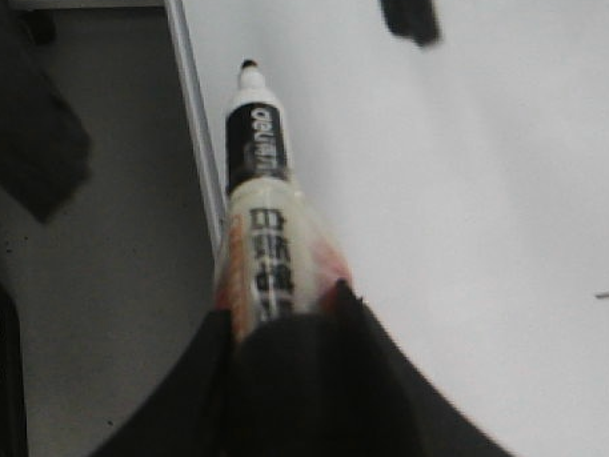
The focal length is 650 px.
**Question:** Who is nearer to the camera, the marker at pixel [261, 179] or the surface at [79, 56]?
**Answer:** The marker at pixel [261, 179], I think.

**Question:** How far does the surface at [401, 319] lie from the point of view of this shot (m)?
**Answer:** Around 0.366m.

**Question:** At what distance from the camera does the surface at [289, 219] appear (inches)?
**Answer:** 5.1in or so.

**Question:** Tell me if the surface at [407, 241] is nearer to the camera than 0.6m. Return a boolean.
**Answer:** True

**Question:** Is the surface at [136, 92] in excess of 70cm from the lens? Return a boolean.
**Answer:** True

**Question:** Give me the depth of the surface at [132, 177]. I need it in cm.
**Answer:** It's roughly 112.5cm from the lens.

